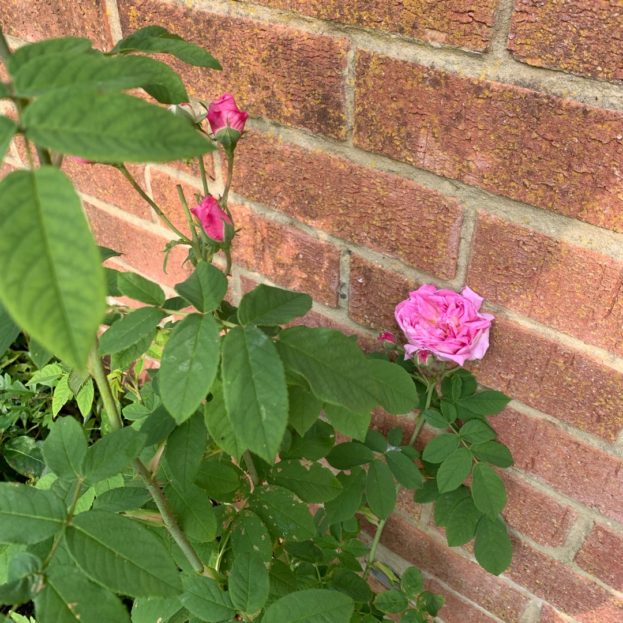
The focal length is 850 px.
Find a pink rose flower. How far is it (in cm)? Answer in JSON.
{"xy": [444, 324], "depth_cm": 61.6}
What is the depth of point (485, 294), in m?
0.632
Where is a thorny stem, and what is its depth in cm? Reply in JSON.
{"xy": [143, 468], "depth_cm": 52.9}
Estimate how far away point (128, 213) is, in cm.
87.8
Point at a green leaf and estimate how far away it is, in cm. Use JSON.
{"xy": [109, 127], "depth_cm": 36.4}
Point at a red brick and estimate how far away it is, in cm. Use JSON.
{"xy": [353, 201], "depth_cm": 65.7}
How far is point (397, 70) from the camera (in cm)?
58.0
